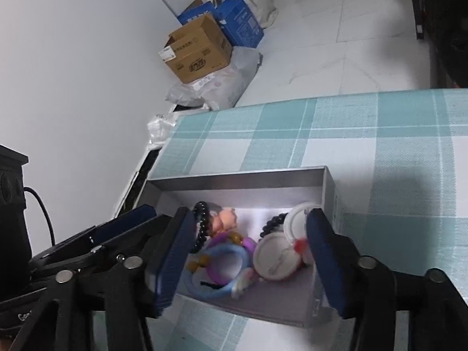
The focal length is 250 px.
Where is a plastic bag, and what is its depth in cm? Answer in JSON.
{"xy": [219, 89], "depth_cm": 100.9}
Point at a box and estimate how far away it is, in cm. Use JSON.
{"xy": [196, 49], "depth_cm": 99.8}
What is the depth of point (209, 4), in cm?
105.1
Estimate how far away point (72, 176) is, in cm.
78.9
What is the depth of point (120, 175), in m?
0.975
